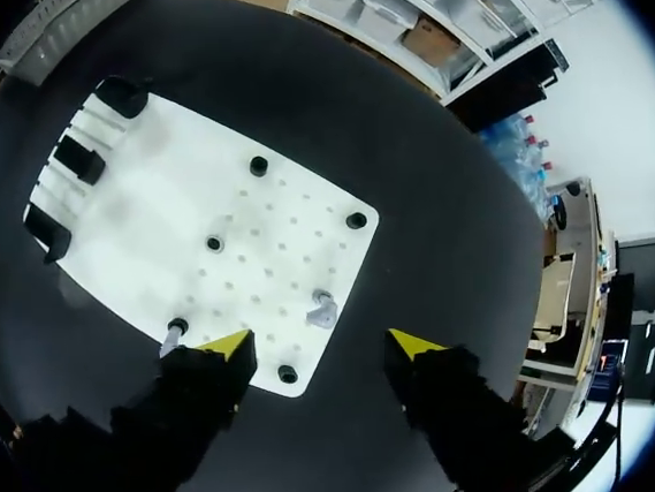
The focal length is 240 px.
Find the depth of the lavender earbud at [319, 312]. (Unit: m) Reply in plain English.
The lavender earbud at [319, 312] sits 0.134m from the camera.
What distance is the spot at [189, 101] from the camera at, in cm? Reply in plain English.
Along the camera's viewing axis, the spot at [189, 101] is 15.0cm out.
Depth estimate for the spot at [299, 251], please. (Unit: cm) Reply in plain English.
Relative to the camera, the spot at [299, 251] sits at a depth of 16.7cm.
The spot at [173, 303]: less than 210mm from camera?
Yes
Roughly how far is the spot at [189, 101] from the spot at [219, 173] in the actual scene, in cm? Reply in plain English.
The distance from the spot at [189, 101] to the spot at [219, 173] is 7.8cm.
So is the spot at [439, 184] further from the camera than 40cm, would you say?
No
